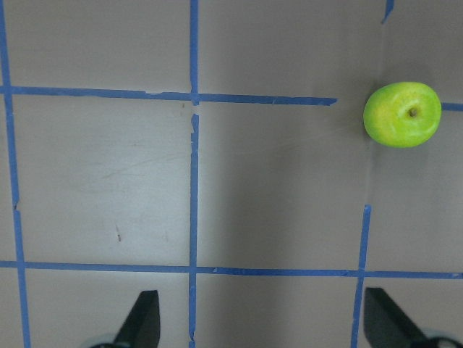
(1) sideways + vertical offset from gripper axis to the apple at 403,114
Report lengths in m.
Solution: 0.182 right, then 0.102 up
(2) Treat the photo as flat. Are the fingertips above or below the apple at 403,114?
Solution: below
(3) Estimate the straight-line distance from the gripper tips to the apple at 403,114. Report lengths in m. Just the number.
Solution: 0.313
